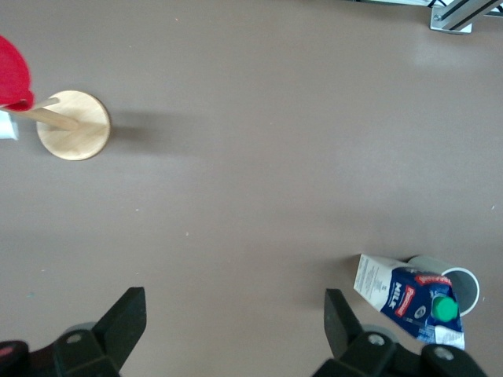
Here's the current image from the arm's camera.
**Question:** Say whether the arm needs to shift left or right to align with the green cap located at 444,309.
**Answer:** right

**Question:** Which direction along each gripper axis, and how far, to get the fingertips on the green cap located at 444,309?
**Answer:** right 262 mm / down 115 mm / forward 227 mm

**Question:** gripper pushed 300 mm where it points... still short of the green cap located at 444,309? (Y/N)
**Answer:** N

